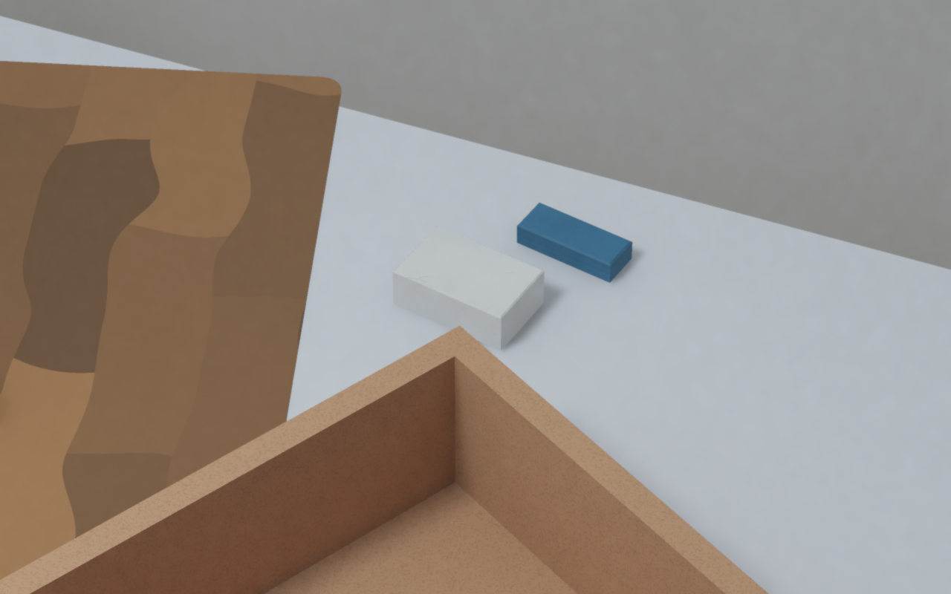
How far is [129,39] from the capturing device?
182.6 centimetres

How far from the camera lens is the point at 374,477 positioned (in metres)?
1.25

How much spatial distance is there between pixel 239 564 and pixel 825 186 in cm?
56.6

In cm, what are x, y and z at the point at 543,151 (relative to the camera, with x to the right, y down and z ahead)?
(3.8, -8.1, 175.7)

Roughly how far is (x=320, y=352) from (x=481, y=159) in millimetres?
143

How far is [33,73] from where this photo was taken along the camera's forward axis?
1.49 metres

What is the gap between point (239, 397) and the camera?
1333 mm

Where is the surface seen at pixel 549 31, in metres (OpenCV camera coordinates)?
(0.040, -0.142, 1.698)

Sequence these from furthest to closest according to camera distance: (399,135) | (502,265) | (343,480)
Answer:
(399,135) → (502,265) → (343,480)

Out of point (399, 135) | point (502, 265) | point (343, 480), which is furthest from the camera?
point (399, 135)

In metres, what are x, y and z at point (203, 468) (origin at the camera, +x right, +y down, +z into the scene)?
(-0.103, 0.065, 1.200)

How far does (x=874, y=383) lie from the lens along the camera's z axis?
134.0 cm

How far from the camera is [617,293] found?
138.0 cm

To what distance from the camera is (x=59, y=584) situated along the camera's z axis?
116.2cm

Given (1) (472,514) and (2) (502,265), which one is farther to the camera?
(2) (502,265)

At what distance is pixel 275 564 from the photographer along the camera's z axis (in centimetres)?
124.4

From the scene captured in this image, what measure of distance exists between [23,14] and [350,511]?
2.214 ft

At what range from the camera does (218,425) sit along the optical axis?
132.1 cm

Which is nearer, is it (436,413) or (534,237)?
(436,413)

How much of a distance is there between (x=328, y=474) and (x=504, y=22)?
0.53 meters

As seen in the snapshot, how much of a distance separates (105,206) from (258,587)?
0.25 meters

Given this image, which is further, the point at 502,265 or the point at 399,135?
the point at 399,135

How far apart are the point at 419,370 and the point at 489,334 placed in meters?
0.12
